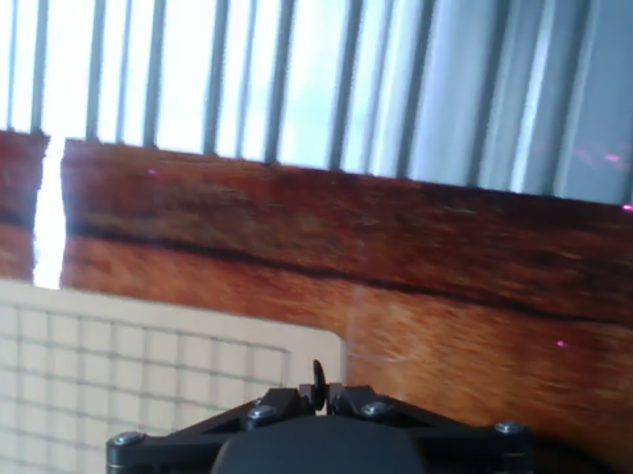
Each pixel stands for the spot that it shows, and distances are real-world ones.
the point at <385, 283>–the point at <557, 41> distance ... 161 mm
the point at <538, 24>–the point at <177, 107> distance ... 212 mm
front-most of the point at <290, 256>, the point at <557, 41> ... the point at <557, 41>
the point at <538, 24> range from camera ... 314 mm
depth of the point at <177, 107> ... 367 mm
the point at <385, 283> distance to camera ... 350 mm
lens-to-point at <108, 240> distance ... 388 mm
